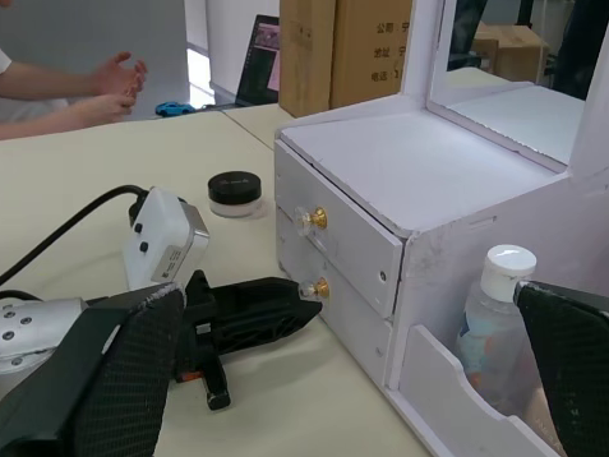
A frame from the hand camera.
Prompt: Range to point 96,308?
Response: 7.7 centimetres

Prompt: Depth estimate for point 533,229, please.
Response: 27.5 centimetres

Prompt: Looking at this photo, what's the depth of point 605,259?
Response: 31.3 centimetres

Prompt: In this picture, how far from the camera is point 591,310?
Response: 7.7 centimetres

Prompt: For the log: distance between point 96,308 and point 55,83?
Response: 112.2 centimetres

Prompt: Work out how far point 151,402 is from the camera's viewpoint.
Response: 8.1 centimetres

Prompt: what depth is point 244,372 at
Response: 31.6 centimetres

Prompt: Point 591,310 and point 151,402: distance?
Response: 7.2 centimetres

